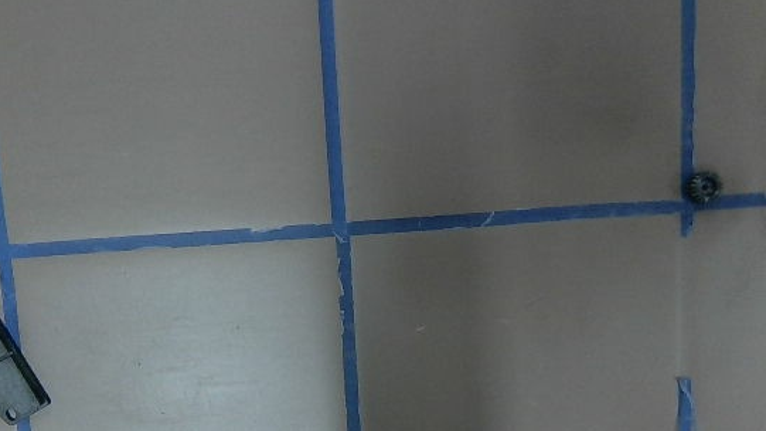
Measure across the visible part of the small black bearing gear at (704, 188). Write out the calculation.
Actual size ≈ 2.5 cm
Edges: (686, 188), (721, 188)
Apparent size = 721 − 686 = 35 px
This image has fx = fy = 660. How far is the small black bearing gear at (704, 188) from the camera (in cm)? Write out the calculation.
Distance = focal length × actual size ÷ apparent size = 660 × 2.5 ÷ 35 = 47.1 cm
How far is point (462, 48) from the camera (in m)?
0.446
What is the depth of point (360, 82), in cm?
45.0
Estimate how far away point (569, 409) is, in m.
0.479
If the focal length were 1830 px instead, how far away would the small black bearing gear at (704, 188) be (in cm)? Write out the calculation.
Distance = focal length × actual size ÷ apparent size = 1830 × 2.5 ÷ 35 = 130.7 cm
